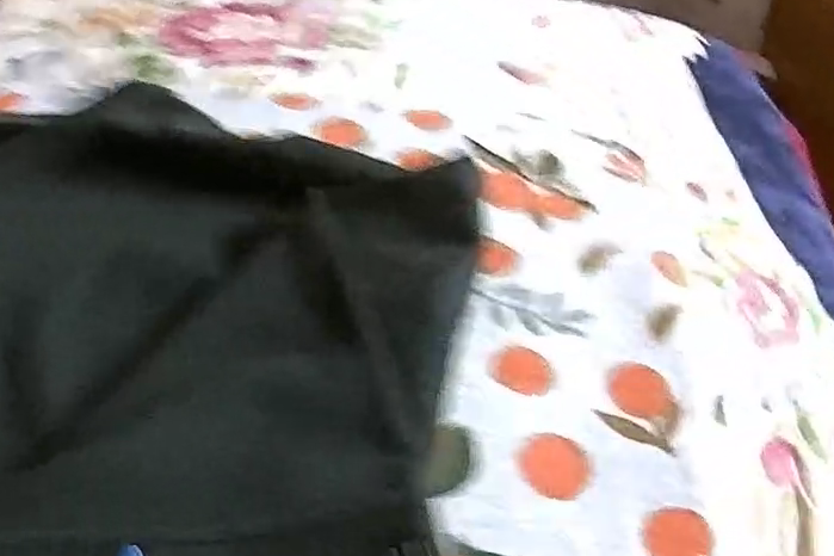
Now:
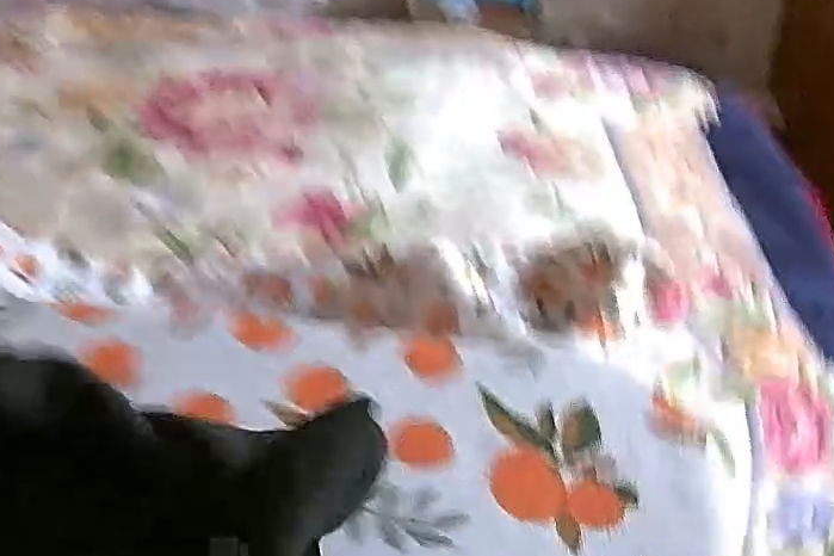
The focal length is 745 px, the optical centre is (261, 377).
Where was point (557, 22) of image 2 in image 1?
out of view
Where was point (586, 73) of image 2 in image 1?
[569, 10]
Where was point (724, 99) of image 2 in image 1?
[701, 39]
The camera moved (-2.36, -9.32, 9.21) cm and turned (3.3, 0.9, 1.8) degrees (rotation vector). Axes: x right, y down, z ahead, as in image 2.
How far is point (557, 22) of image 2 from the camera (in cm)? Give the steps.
Same point in image 1: out of view, so can't triangulate
Depth ≈ 155.7 cm
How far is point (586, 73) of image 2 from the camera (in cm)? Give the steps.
Same point in image 1: (569, 10)
Lens distortion: too large to triangulate
Depth ≈ 98.9 cm
